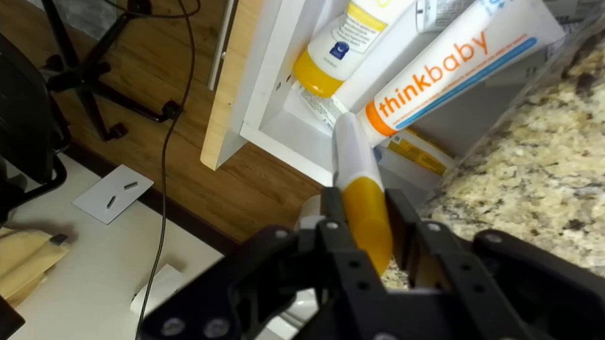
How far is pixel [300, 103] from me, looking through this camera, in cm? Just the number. 35.8
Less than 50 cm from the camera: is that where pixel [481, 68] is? Yes
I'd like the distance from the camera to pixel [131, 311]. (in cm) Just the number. 129.7
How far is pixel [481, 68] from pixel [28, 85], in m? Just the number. 1.191
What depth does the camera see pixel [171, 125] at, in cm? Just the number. 148.3
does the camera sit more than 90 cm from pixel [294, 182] Yes
